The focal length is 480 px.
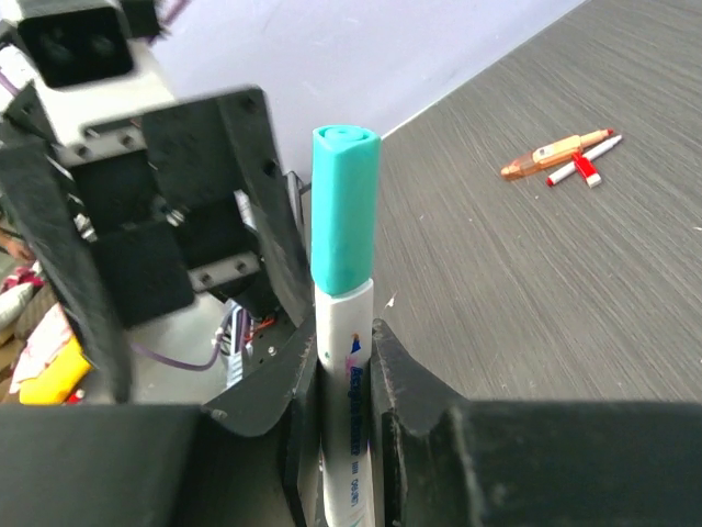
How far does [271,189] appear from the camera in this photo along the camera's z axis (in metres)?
0.214

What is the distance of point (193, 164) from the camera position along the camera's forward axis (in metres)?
0.226

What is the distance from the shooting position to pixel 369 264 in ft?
0.312

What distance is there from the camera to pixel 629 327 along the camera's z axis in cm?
35.7

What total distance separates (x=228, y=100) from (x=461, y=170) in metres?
0.419

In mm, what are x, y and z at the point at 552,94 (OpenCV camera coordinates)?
(244, -204, 574)

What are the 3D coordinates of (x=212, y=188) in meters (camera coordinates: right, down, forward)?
(-0.068, -0.037, 0.232)

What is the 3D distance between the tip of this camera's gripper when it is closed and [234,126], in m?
0.119

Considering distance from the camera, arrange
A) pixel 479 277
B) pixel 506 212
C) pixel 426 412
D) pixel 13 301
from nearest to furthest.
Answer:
1. pixel 426 412
2. pixel 479 277
3. pixel 506 212
4. pixel 13 301

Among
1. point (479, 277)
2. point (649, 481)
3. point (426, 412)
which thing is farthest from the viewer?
point (479, 277)

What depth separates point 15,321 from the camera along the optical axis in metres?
3.129

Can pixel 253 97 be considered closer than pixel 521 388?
Yes

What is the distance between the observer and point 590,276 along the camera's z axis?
1.316 feet

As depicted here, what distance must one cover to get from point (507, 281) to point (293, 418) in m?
0.404

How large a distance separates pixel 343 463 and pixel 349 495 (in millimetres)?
11

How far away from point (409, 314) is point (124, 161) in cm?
33.4

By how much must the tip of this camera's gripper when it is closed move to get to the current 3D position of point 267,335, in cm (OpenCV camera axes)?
(-10.3, 7.0, 44.5)

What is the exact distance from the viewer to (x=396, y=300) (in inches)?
20.36

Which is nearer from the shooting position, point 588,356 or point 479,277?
point 588,356

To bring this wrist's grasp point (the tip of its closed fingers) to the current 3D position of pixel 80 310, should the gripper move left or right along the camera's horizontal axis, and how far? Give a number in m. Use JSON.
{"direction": "left", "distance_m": 0.099}

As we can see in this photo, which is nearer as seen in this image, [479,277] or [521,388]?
[521,388]

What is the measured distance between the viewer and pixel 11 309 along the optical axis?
3074mm

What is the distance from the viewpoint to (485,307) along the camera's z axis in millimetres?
444

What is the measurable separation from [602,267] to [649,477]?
417 mm

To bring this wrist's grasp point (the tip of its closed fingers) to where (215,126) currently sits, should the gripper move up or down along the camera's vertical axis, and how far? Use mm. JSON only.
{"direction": "up", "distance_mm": 85}

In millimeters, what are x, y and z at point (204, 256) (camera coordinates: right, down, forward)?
(-76, -4, 247)

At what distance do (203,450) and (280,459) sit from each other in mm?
24
